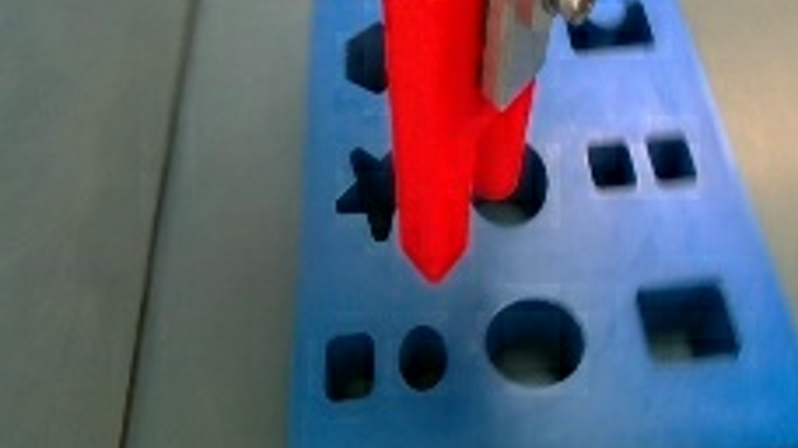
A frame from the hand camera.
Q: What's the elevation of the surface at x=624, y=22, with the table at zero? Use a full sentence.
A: Relative to the table, the height of the surface at x=624, y=22 is 1.6 inches.
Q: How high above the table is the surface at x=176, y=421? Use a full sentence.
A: Relative to the table, the height of the surface at x=176, y=421 is 0.0 inches.
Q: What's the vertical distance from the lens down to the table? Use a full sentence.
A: The camera is 11.4 inches above the table.
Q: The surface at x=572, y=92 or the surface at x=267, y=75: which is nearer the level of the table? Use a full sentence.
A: Of the surface at x=572, y=92 and the surface at x=267, y=75, the surface at x=267, y=75 is lower.
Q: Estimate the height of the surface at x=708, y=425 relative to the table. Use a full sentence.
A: The surface at x=708, y=425 is 1.9 inches above the table.
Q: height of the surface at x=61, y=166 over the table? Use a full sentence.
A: The surface at x=61, y=166 is 1.9 inches above the table.
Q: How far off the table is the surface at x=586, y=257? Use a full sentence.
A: Relative to the table, the height of the surface at x=586, y=257 is 1.9 inches.
